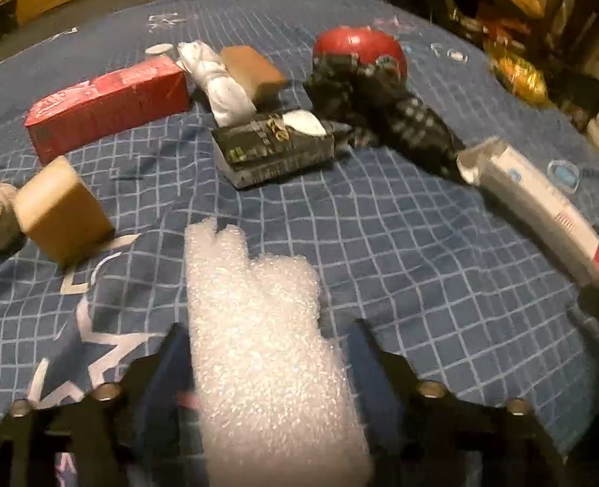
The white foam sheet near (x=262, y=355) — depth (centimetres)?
Approximately 9.5 centimetres.
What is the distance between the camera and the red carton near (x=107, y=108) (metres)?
0.191 metres.
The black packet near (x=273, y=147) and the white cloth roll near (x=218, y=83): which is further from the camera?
The white cloth roll.
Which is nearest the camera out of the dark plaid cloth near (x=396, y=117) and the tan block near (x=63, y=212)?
Going with the tan block.
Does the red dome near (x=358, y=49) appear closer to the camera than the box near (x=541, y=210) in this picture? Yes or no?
No
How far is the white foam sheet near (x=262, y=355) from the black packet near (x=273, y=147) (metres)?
I'd say 0.116 metres.
